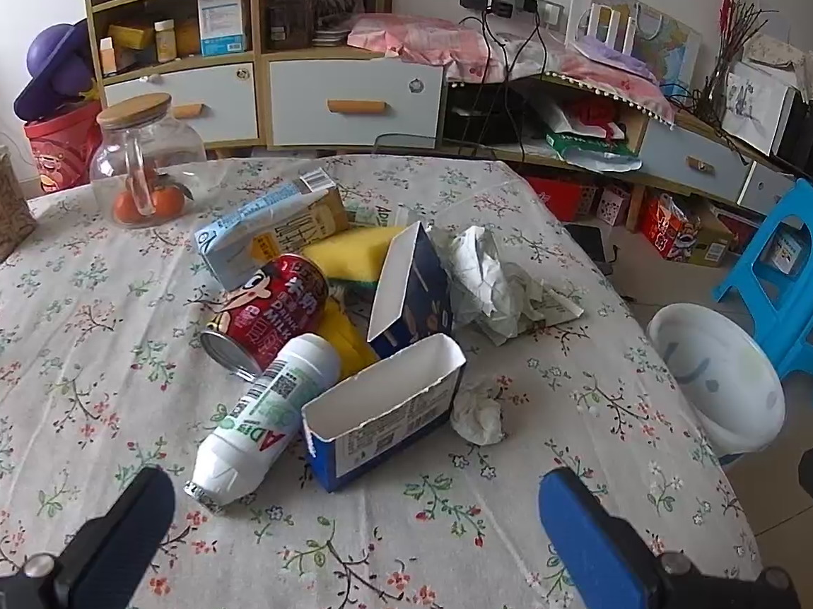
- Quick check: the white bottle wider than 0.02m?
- yes
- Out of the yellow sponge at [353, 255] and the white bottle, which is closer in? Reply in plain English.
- Of the yellow sponge at [353, 255] and the white bottle, the camera is closer to the white bottle.
